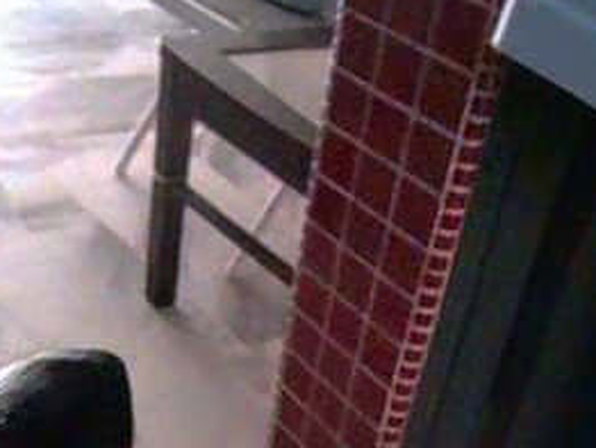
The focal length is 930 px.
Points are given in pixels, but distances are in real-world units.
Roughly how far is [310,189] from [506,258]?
0.578 feet

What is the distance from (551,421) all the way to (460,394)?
15.3 cm

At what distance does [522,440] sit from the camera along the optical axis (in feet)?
2.87

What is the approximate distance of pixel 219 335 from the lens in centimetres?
132.8

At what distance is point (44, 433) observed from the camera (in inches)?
3.07

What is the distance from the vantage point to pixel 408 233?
2.292ft

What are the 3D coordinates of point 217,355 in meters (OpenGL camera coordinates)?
(-0.112, -0.187, -1.291)

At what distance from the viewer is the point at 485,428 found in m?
0.85

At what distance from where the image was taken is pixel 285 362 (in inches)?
34.84

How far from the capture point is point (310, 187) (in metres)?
0.79

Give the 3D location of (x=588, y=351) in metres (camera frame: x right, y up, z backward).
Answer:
(0.274, -0.121, -0.853)

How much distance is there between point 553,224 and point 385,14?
210 millimetres

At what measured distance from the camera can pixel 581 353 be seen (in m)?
0.84

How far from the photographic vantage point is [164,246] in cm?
131.3

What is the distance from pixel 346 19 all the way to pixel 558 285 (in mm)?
276

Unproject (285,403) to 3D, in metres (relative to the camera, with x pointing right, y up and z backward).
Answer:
(-0.012, -0.178, -0.900)

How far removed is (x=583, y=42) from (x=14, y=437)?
456 millimetres
